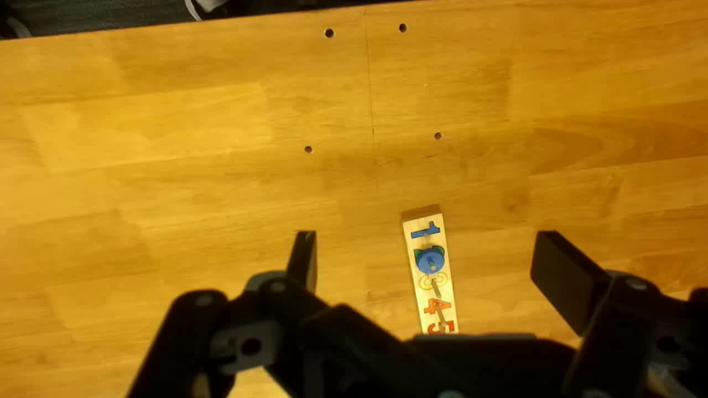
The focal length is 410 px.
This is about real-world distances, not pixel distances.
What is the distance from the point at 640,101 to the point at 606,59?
0.074 meters

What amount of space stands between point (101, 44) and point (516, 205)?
53.0 cm

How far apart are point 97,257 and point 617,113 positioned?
2.258 feet

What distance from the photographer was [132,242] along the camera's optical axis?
1.735 feet

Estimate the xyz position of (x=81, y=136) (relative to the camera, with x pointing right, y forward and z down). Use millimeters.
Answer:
(-315, 469, -75)

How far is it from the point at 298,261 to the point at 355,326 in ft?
0.150

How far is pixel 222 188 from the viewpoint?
0.506 meters

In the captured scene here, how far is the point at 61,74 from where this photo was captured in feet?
1.449

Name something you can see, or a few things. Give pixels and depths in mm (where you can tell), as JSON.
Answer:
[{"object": "blue ring", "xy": [423, 261]}, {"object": "wooden platform", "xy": [426, 294], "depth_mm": 591}]

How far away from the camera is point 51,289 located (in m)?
0.550

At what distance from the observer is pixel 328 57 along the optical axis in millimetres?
453

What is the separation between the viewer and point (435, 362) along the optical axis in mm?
78

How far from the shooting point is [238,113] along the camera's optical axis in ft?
1.541

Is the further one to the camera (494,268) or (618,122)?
(494,268)

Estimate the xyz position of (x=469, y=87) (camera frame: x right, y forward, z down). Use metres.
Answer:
(0.135, 0.477, -0.133)

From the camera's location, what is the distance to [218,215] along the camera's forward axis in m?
0.519

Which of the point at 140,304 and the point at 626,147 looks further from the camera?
the point at 140,304

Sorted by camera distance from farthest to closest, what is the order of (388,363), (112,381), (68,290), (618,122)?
(112,381), (68,290), (618,122), (388,363)
